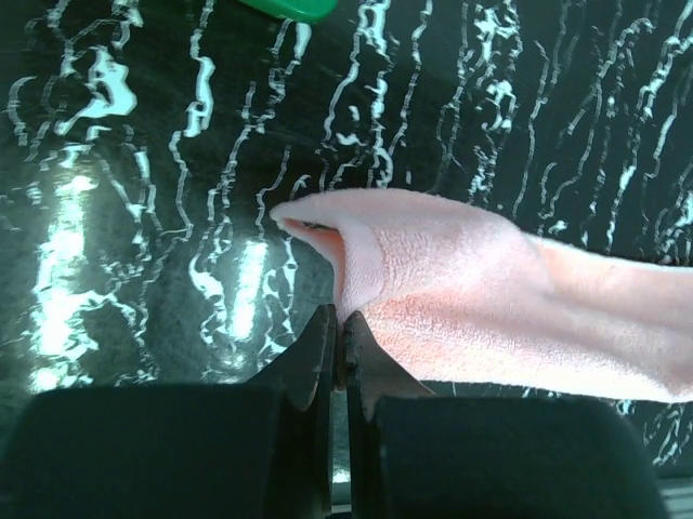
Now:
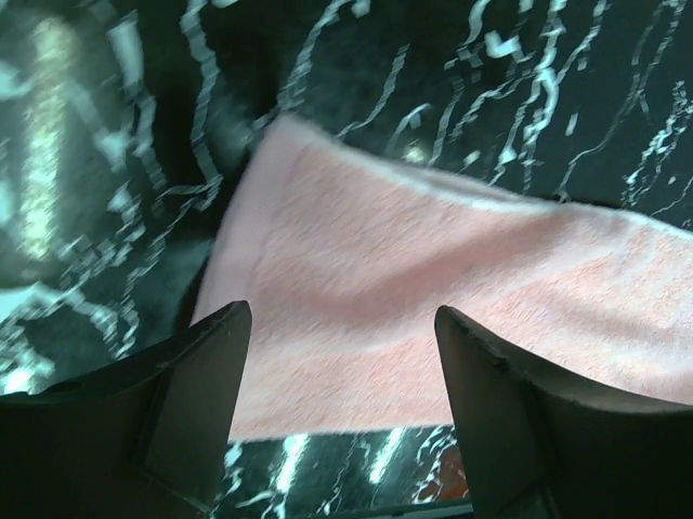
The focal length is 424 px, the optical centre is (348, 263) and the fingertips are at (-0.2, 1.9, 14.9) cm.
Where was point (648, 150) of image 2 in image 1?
[472, 188]
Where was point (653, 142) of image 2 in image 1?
[473, 183]
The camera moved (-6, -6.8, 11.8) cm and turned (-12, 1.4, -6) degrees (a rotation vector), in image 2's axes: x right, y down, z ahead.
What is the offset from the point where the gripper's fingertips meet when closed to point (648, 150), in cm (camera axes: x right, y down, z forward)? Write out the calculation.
Same point in image 1: (472, 188)
Lens distortion: small
Corrected for the turn = (472, 188) rotated by (12, -1.4, 6) degrees = (480, 107)
Disparity in x = 480 - 648 = -168 px
Pixels from centre = 480 - 348 = 132 px
Depth = (focal length * move right - pixels from centre * move ahead) / disparity = (424 * (-6) - 132 * 11.8) / (-168) = (-2544 - 1557.6) / (-168) = -4101.6 / (-168) = 24.4 cm
Right of the camera ~ 17.5 cm
Down from the camera ~ -6.6 cm
Offset = (right, down, depth) - fingertips = (17.5, -6.6, 24.4) - (-0.2, 1.9, 14.9) = (17.7, -8.5, 9.5) cm
Would the fingertips close on that exact spot? no
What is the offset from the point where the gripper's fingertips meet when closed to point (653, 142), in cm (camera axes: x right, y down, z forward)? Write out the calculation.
Same point in image 1: (473, 183)
Lens distortion: small
Corrected for the turn = (473, 183) rotated by (12, -1.4, 6) degrees = (482, 101)
Disparity in x = 482 - 653 = -171 px
Pixels from centre = 482 - 348 = 134 px
Depth = (focal length * move right - pixels from centre * move ahead) / disparity = (424 * (-6) - 134 * 11.8) / (-171) = (-2544 - 1581.2) / (-171) = -4125.2 / (-171) = 24.1 cm
Right of the camera ~ 17.6 cm
Down from the camera ~ -7.0 cm
Offset = (right, down, depth) - fingertips = (17.6, -7.0, 24.1) - (-0.2, 1.9, 14.9) = (17.8, -8.9, 9.2) cm
Would the fingertips close on that exact spot? no
